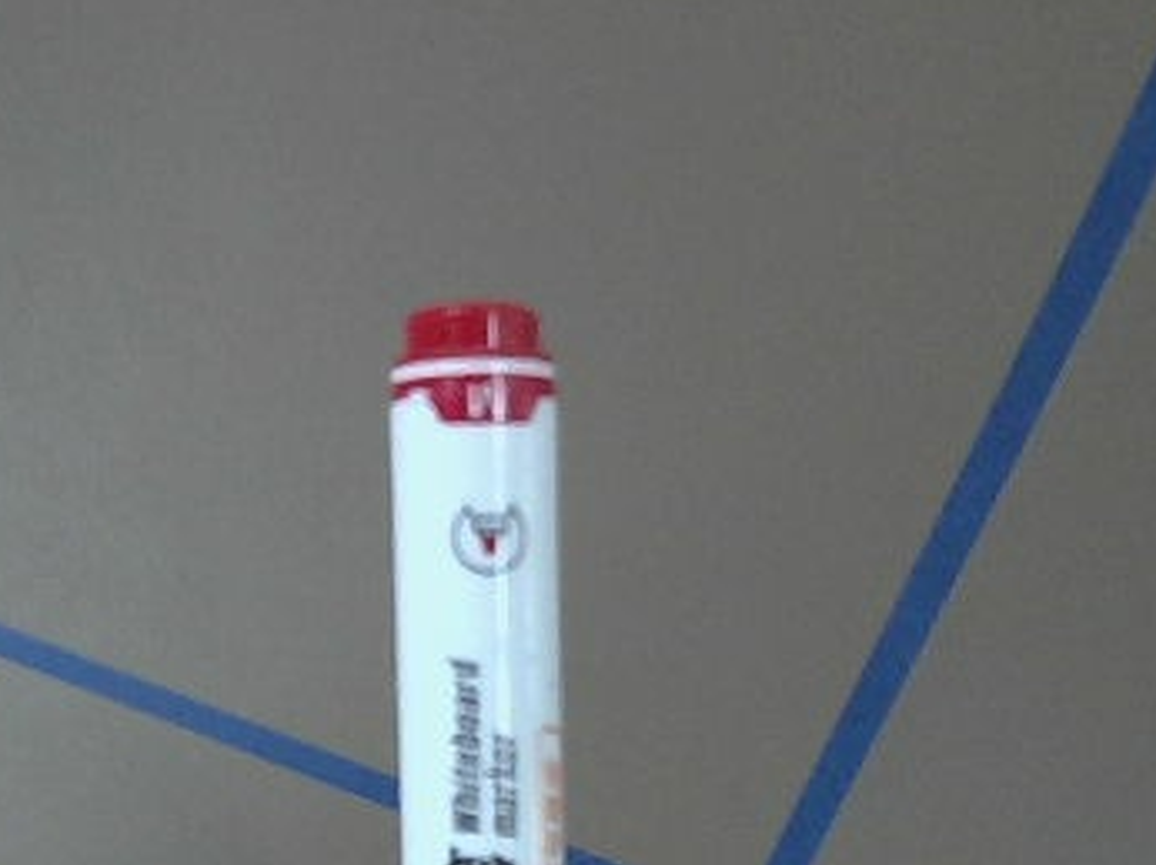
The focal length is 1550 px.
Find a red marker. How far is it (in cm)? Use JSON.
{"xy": [472, 419], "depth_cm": 12.8}
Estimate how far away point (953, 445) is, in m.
0.350
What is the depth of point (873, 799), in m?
0.387
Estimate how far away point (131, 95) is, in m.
0.371
